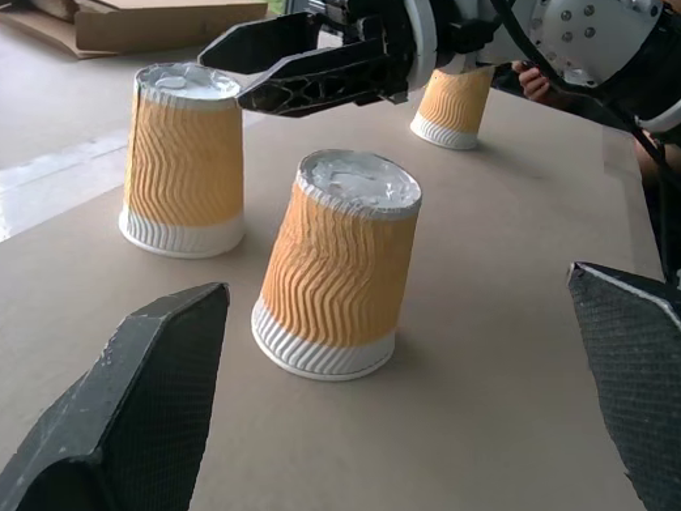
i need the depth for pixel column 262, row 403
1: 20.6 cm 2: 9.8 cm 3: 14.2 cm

1

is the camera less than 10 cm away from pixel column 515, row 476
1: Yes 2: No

2

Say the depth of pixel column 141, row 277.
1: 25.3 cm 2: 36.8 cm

1

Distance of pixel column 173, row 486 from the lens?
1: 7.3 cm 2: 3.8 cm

1

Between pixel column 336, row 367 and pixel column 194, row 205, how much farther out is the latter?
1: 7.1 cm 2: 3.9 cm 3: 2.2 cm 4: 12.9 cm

2

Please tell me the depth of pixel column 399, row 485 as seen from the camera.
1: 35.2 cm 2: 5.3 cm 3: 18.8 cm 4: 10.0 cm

3

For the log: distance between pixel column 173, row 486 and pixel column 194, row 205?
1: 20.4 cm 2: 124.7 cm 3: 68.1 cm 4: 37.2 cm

1

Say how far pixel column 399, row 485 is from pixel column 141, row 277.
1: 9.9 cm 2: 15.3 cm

2

